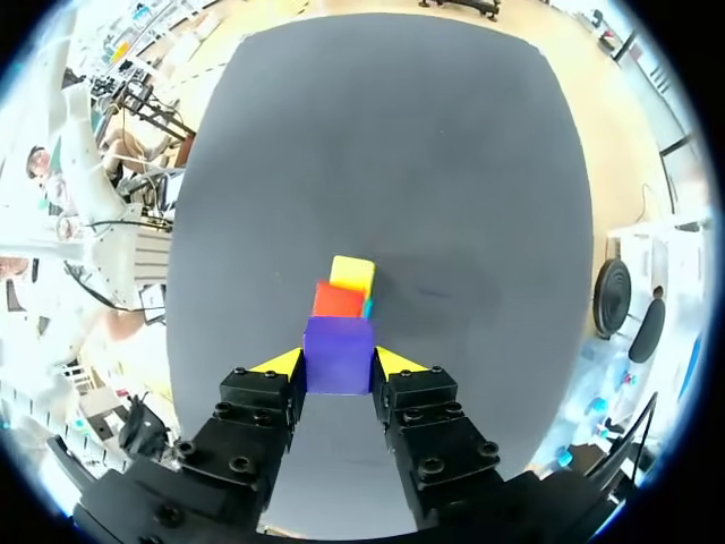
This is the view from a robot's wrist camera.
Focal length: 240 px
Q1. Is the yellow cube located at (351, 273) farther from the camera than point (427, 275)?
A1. No

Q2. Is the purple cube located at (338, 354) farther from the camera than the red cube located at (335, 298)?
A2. No

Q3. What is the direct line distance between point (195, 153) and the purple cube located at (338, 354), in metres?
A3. My estimate is 0.431 metres.

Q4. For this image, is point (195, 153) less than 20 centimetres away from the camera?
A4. No

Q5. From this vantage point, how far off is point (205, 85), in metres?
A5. That's 1.168 metres.

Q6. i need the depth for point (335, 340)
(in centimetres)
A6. Maybe 9.0 centimetres.

